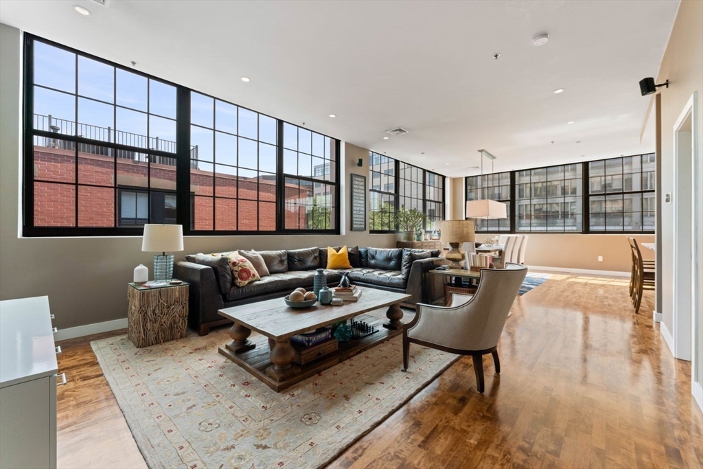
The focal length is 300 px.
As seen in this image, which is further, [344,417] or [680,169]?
[680,169]

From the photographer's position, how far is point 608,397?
6.54 feet

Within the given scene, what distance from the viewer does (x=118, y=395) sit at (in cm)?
199

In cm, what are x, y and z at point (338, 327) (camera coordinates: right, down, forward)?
(-12, 86, 282)

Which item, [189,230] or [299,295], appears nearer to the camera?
[299,295]

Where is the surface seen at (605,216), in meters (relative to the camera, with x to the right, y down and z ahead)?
(6.30, -0.44, 7.50)

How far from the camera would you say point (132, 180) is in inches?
138

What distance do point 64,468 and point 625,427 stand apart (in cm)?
286

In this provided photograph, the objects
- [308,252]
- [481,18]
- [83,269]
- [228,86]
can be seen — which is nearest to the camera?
[481,18]

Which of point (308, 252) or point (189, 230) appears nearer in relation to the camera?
point (189, 230)

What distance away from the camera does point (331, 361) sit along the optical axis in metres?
2.41

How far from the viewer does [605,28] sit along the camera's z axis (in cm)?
259

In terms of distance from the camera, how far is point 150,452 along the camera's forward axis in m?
1.49

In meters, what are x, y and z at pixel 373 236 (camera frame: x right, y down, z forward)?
(0.47, 0.05, 6.64)

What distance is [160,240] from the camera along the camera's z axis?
2998 millimetres

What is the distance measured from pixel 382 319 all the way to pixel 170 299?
2263 mm

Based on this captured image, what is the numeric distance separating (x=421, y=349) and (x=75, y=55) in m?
4.57

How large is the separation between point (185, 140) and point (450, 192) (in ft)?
26.0

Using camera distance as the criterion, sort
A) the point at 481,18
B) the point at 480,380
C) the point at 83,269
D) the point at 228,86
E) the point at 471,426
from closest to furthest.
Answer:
the point at 471,426 < the point at 480,380 < the point at 481,18 < the point at 83,269 < the point at 228,86

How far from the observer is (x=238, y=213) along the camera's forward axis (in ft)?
14.6

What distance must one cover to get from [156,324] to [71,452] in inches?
58.4

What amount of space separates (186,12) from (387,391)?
10.7 feet

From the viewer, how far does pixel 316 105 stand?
4.21 m
